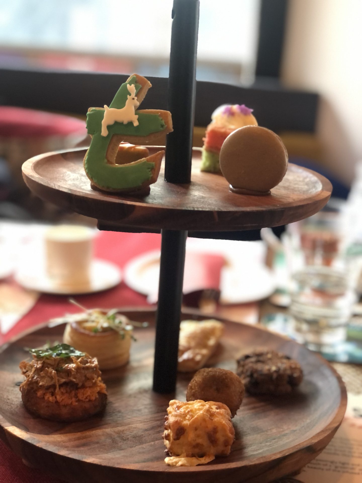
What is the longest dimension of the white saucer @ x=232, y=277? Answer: 16.8cm
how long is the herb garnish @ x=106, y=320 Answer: 6.8cm
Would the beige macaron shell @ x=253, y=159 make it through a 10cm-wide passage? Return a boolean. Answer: True
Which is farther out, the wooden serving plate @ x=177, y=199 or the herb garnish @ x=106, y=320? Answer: The herb garnish
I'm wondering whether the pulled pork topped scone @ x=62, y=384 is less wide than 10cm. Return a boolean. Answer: True
